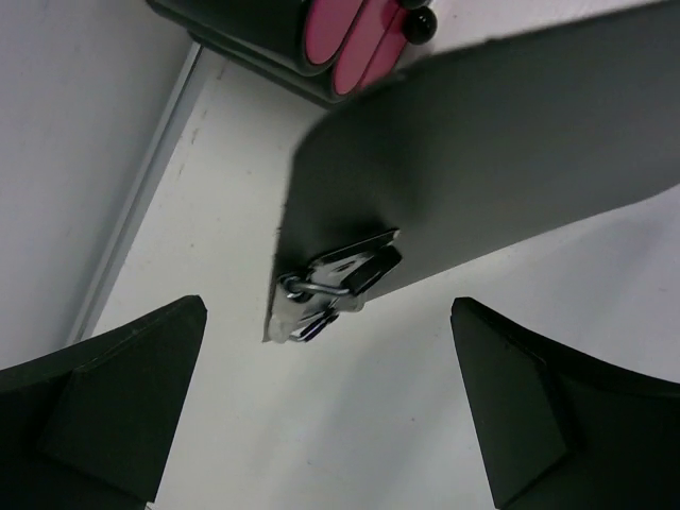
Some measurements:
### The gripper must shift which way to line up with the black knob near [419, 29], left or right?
right

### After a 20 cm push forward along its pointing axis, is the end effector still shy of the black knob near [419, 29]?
Yes

